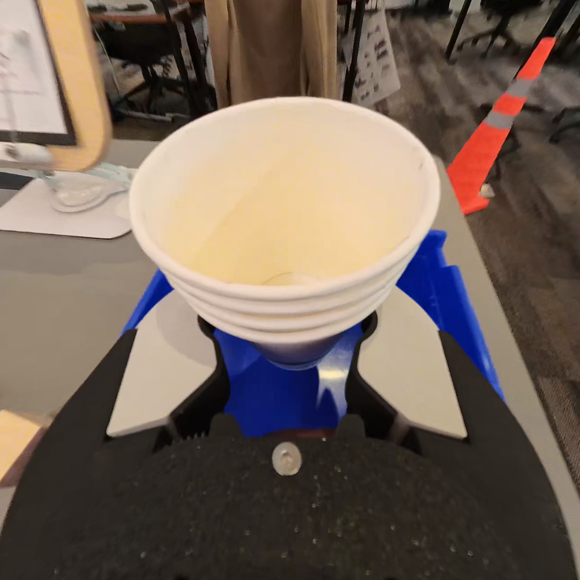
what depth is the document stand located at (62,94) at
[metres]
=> 0.210 metres
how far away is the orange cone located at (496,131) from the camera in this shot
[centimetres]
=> 113.9 centimetres
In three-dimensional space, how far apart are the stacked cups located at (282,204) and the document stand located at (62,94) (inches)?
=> 9.8 inches
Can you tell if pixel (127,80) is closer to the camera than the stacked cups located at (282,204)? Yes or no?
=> no
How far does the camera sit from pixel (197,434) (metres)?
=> 0.069 metres
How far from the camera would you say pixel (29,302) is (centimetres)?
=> 28.4 centimetres
